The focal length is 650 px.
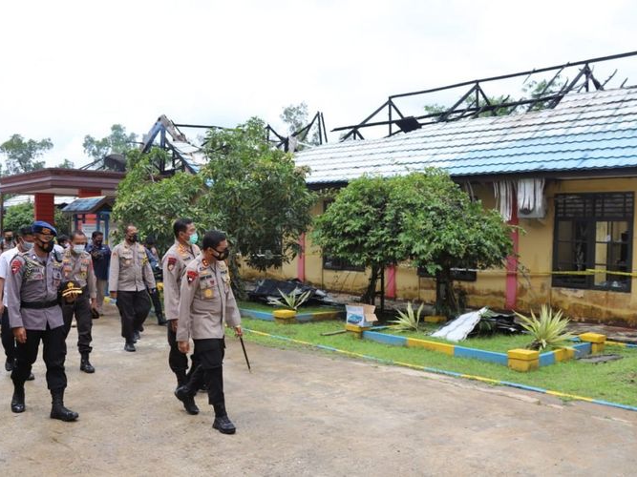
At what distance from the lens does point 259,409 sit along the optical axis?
240 inches

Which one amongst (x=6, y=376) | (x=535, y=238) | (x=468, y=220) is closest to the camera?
(x=6, y=376)

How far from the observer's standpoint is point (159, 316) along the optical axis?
1126 centimetres

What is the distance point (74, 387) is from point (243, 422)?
2.21 m

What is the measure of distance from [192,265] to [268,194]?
7.66 metres

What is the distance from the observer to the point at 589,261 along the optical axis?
38.6 feet

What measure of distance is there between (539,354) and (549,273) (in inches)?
174

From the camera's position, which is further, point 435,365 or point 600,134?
point 600,134

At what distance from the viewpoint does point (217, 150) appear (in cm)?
1324

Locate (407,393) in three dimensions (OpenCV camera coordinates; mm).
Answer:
(925, 1616, 6758)

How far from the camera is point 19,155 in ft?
229

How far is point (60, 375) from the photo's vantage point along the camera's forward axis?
226 inches

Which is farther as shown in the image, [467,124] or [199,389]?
[467,124]

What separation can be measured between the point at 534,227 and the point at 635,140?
7.86 ft

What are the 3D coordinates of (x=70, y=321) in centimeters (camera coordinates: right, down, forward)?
(-278, 94, 731)

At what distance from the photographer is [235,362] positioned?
8196mm

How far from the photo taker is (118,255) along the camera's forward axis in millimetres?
8803

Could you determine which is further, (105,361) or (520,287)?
(520,287)

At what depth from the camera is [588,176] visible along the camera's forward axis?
11.0 m

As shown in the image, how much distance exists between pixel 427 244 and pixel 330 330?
2144mm

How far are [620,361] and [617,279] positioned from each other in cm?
367

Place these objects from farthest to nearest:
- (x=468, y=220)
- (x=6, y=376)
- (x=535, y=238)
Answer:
(x=535, y=238) → (x=468, y=220) → (x=6, y=376)

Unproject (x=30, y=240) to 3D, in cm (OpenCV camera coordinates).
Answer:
(-274, 2, 619)
